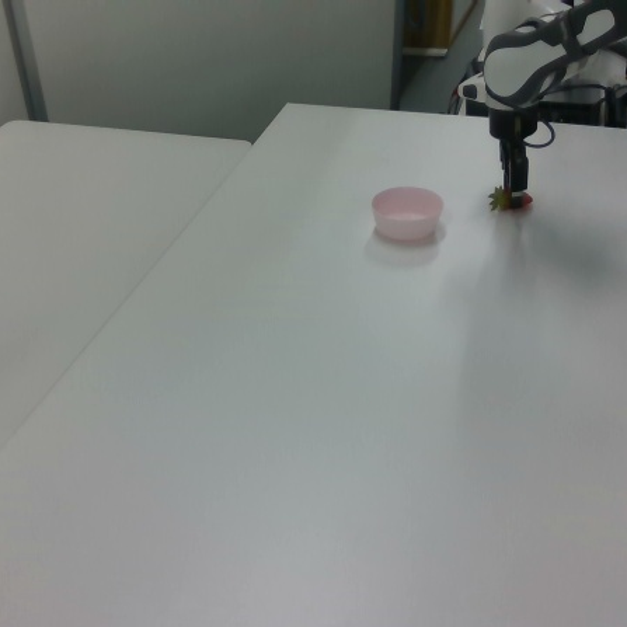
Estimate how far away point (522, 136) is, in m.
1.363
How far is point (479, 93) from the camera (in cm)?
136.5
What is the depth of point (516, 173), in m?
1.369
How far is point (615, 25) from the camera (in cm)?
105.2
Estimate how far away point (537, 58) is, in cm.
114.4
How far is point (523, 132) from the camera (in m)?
1.359
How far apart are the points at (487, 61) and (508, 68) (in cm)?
3.9
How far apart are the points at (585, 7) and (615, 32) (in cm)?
4.9
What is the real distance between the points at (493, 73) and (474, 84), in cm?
17.2
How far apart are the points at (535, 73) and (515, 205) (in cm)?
30.8
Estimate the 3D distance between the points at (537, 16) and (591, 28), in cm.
17.6
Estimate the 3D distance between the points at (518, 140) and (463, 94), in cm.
11.8
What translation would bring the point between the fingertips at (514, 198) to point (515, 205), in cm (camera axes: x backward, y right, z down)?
3.9, -1.1, 1.8
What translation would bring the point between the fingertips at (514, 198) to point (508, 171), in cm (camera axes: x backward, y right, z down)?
6.2, -3.0, -3.4
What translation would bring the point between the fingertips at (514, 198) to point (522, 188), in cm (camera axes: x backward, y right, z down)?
7.7, -1.2, -0.3
